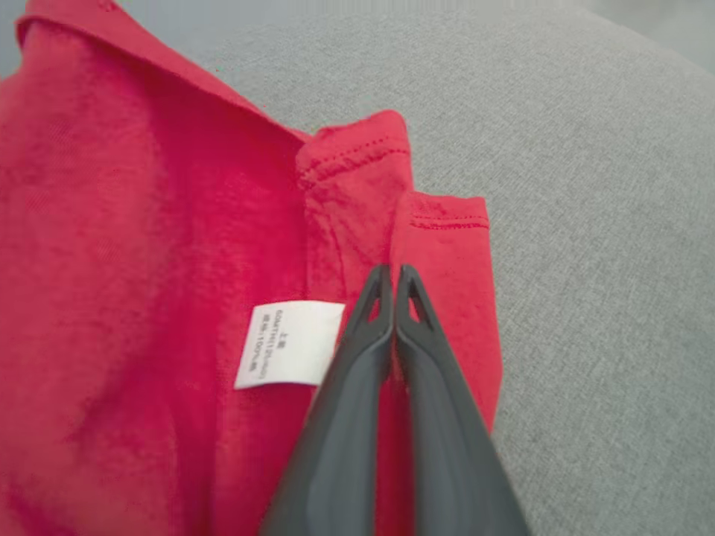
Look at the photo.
Compared with the surface at (550, 419), is the stitched hem at (450, 222) farther from the camera? (yes/no)
yes
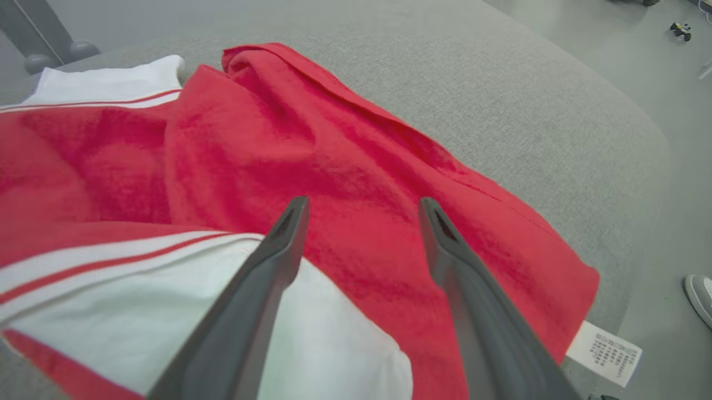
Compared with the surface at (397, 114), is the surface at (570, 355) farther from the camera? (yes/no)
no
